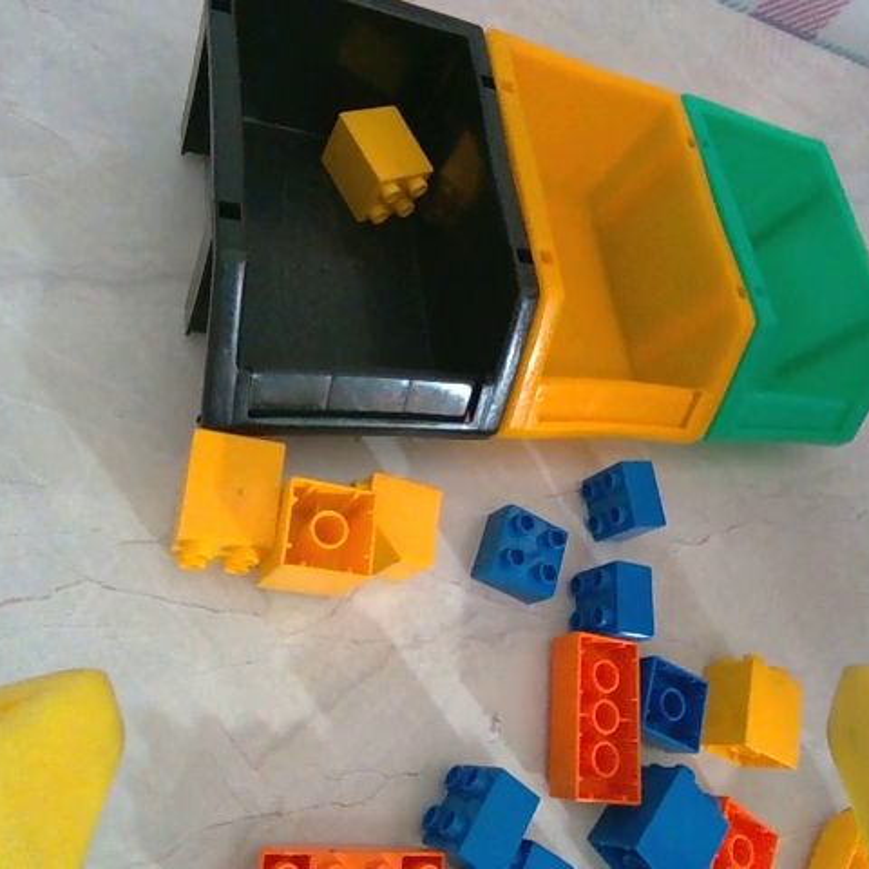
> Does a leftward nudge carry the orange brick @ <592, 668> toward the centre or away from the centre of the image?
toward the centre
> If you cropped inward from the left edge of this photo, which would be cut off first, the blue brick @ <524, 547> or the yellow brick @ <375, 162>?
the yellow brick
> If the picture were rotated 270 degrees clockwise, would the blue brick @ <524, 547> appear below or above the yellow brick @ <375, 162>?
above
